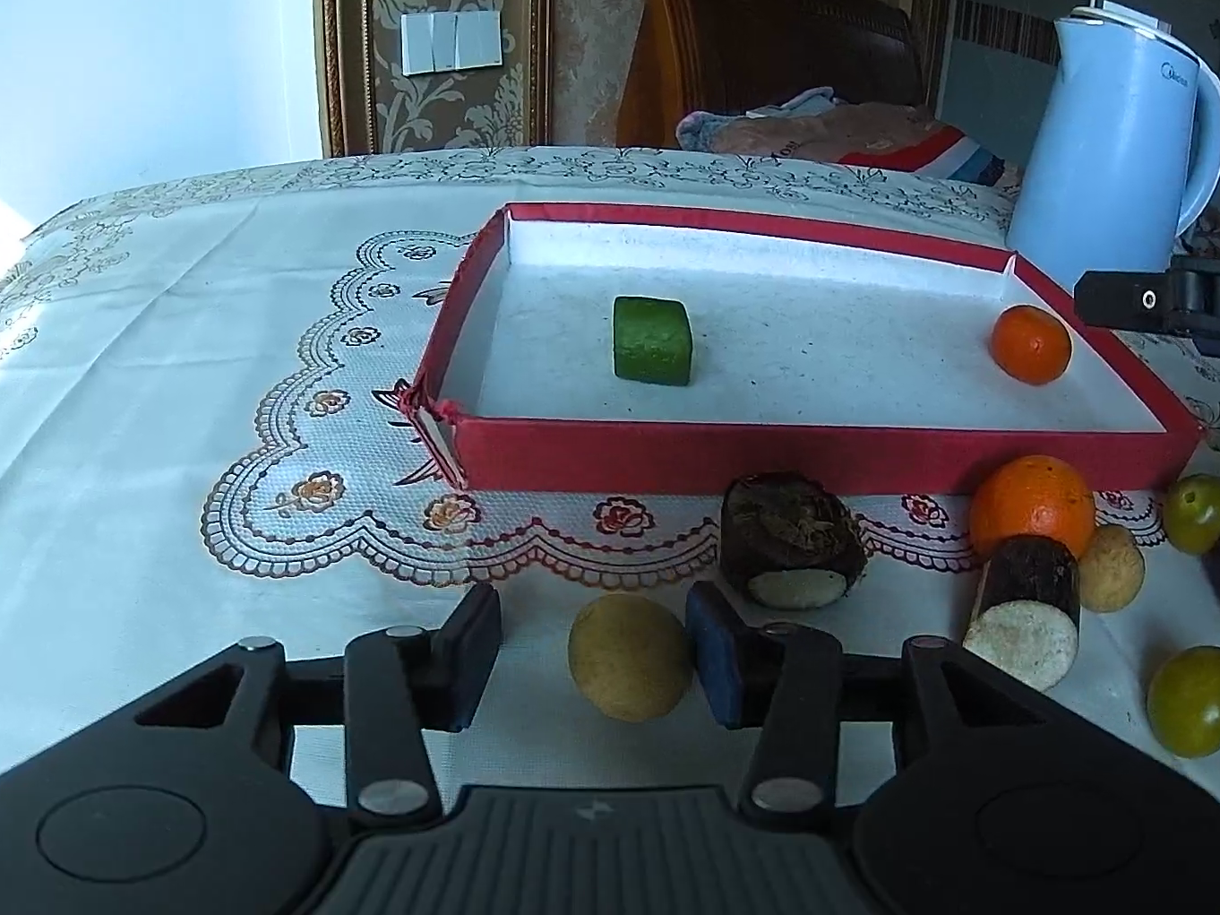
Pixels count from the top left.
Prompt: Which direction of camera yaw, right or left, would take the small tangerine located at (1030, 345) farther from the middle of the image?
Response: left

Prompt: A curtain drawn sideways across the camera's view hides the tan round fruit located at (629, 656) sooner than the small tangerine located at (1030, 345). Was it drawn from the right or left?
Response: left

